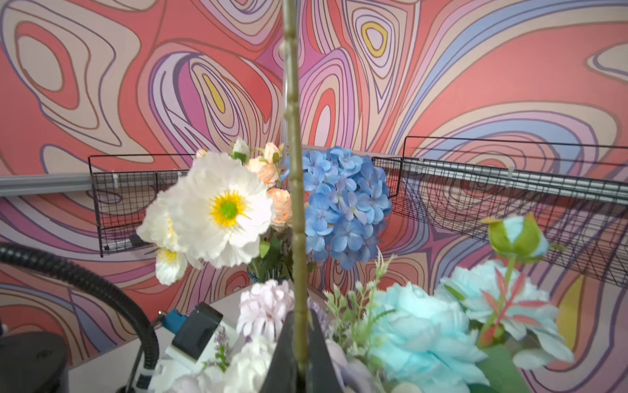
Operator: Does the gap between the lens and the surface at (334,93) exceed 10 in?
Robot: yes
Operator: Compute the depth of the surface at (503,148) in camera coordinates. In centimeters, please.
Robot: 42.7 cm
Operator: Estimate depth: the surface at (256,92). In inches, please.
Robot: 28.1 in
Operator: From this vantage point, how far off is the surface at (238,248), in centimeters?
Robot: 14.4 cm
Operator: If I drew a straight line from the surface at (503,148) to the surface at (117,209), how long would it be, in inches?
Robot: 32.8 in
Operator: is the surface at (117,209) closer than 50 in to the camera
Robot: yes
